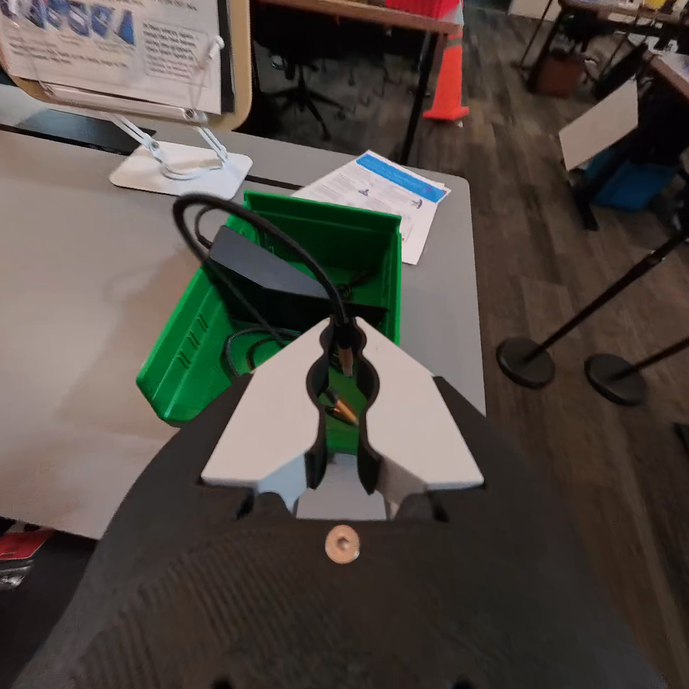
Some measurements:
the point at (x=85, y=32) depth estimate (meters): 0.361
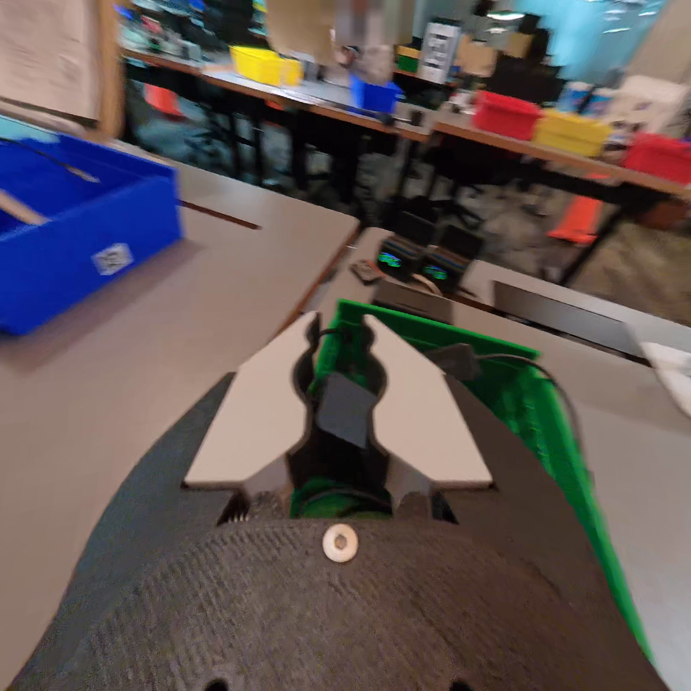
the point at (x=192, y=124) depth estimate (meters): 3.056
